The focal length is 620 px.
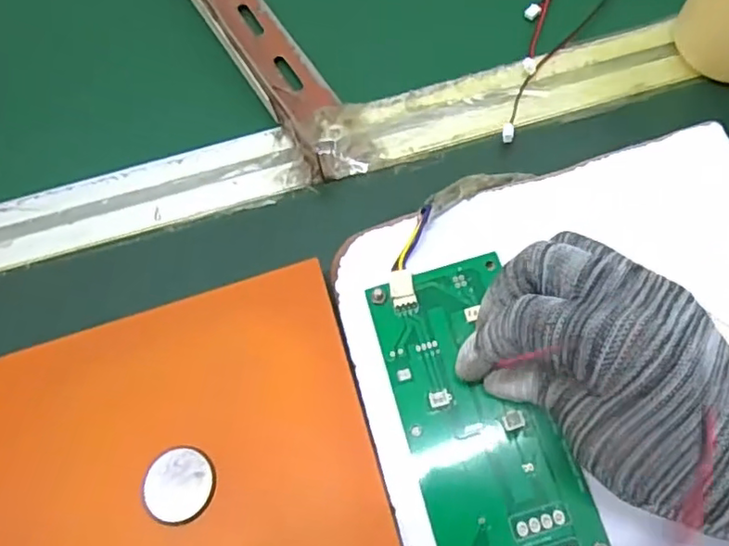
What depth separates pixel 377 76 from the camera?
0.554 metres

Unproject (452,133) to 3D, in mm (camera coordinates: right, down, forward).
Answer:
(50, -79, 342)

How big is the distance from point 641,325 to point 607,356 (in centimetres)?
1.5

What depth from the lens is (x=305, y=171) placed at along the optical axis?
340mm

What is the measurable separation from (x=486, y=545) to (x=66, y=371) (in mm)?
194

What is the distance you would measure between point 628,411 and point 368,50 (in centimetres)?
42.6

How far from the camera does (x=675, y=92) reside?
0.336m

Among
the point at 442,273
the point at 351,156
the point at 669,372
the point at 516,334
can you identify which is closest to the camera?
the point at 669,372

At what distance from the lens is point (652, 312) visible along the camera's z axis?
200 millimetres

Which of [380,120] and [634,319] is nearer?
[634,319]

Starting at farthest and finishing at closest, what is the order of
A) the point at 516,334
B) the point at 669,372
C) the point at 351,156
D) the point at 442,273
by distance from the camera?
the point at 351,156 > the point at 442,273 > the point at 516,334 > the point at 669,372

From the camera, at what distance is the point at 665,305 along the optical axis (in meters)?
0.204

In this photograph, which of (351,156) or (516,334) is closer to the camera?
(516,334)

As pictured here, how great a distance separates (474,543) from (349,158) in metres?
0.196

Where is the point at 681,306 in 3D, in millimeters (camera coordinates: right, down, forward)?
(107, 11, 205)

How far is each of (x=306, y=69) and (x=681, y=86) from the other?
8.51 inches

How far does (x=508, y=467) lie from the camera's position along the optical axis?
0.852 ft

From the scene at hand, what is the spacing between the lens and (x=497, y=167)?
338mm

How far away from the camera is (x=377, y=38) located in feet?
1.790

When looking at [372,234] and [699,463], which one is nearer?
[699,463]

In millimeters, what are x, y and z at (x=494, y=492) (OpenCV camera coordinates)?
(54, 88, 257)

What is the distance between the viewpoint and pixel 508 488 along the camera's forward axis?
25.7 centimetres

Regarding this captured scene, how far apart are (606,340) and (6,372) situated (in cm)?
24.9
